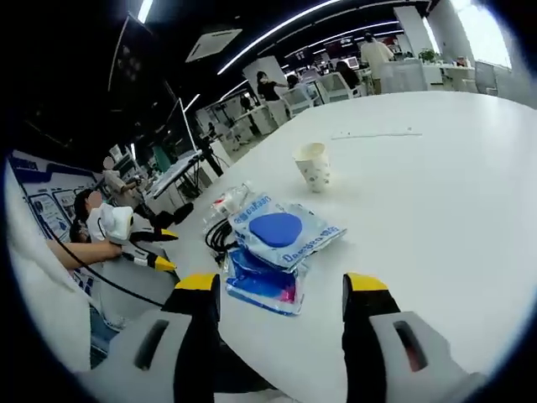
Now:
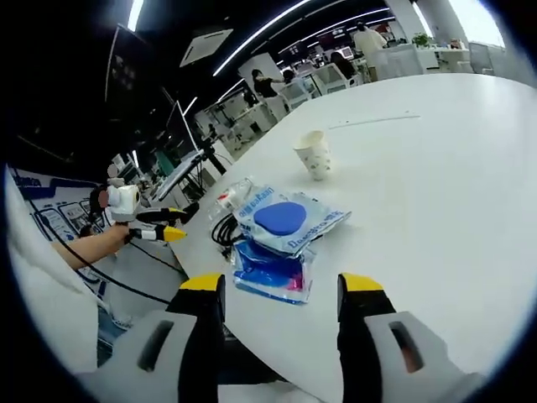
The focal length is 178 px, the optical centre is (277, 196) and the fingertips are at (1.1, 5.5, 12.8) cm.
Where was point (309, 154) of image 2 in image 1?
[308, 167]
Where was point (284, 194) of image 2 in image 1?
[281, 204]
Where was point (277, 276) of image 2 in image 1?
[270, 287]
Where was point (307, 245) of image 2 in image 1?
[302, 261]
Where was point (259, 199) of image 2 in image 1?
[255, 207]
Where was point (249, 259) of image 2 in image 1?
[242, 268]
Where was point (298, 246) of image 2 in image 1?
[293, 261]
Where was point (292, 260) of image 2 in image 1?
[286, 274]
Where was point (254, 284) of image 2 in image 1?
[247, 292]
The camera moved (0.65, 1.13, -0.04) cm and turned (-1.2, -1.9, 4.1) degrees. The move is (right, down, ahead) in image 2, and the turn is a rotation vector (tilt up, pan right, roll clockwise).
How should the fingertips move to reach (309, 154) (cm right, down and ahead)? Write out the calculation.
Same point in image 1: (308, 167)
Lens distortion: small
With the camera's turn undone = (308, 167) rotated by (1.2, 1.9, -4.1) degrees = (312, 161)
Disparity in y = 161 - 154 = 7 px, too small to triangulate
Depth: about 31.1 cm
Right of the camera: about 5.8 cm
Down from the camera: about -7.5 cm
Offset = (right, down, depth) - fingertips = (5.8, -7.5, 31.1) - (1.1, 5.5, 12.8) = (4.7, -13.0, 18.3) cm
Between the fingers? no
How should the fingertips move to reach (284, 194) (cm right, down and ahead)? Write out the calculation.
Same point in image 1: (281, 204)
Lens distortion: small
With the camera's turn undone = (281, 204) rotated by (1.2, 1.9, -4.1) degrees = (287, 200)
Disparity in y = 200 - 194 = 6 px, too small to triangulate
Depth: about 35.2 cm
Right of the camera = (x - centre x) * depth / focal length = (284 - 277) * 35.2 / 178 = 1.4 cm
Down from the camera = (y - centre y) * depth / focal length = (194 - 196) * 35.2 / 178 = -0.4 cm
Offset = (right, down, depth) - fingertips = (1.4, -0.4, 35.2) - (1.1, 5.5, 12.8) = (0.3, -5.9, 22.4) cm
Between the fingers? no
